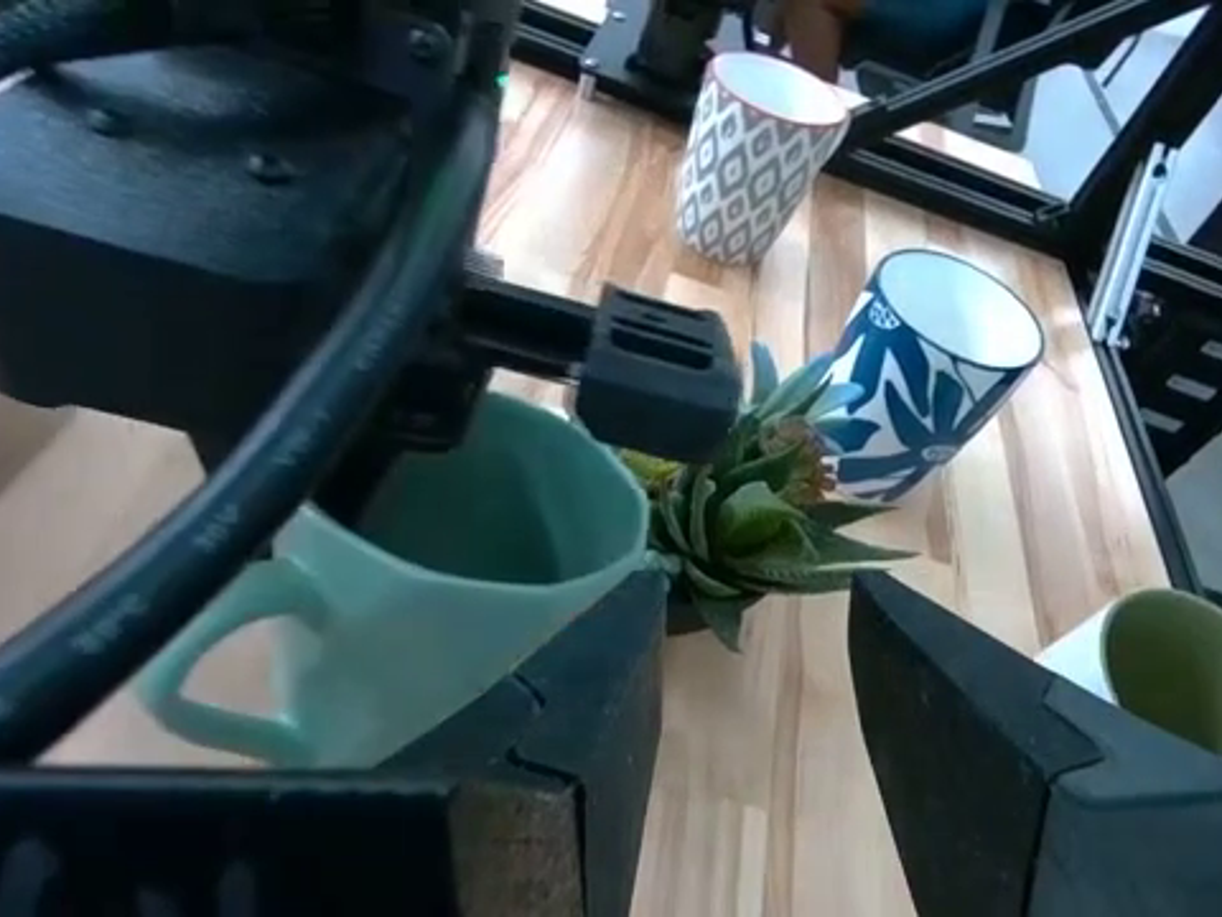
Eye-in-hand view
<question>In the OpenGL convention, where the camera looks down the negative z axis, which object has the more negative z value, the grey-patterned mug at (770, 115) or the plant? Answer in JSON.</question>
<answer>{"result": "the grey-patterned mug"}</answer>
<question>If you crop this photo from the top edge downward, is the grey-patterned mug at (770, 115) the last of the two to be cut away, compared with the plant? Answer in JSON.</question>
<answer>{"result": "no"}</answer>
<question>If a depth image from this camera shows near things brighter, would the plant appear brighter than the grey-patterned mug at (770, 115)? Answer in JSON.</question>
<answer>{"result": "yes"}</answer>
<question>Suppose the picture is mirrored top-to-bottom. Is the plant then to the left or right of the blue-flowered mug at (938, 352)? Answer in JSON.</question>
<answer>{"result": "left"}</answer>
<question>Camera's view: is leftward or rightward the way to push the plant so it ends up touching the blue-flowered mug at (938, 352)? Answer in JSON.</question>
<answer>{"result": "rightward"}</answer>
